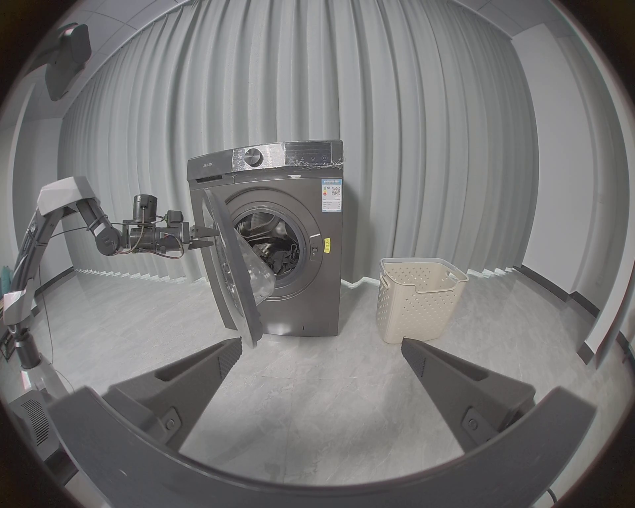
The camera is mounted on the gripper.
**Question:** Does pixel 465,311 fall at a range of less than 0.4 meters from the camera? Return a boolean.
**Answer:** false

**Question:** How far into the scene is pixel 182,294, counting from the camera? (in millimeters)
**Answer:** ~1117 millimeters

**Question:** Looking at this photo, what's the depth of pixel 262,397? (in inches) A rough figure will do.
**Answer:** ~20 inches

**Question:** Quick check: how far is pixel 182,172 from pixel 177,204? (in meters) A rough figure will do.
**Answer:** ~0.25 meters

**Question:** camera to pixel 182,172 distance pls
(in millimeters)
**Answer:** ~979 millimeters

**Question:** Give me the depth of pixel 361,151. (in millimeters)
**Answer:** ~953 millimeters

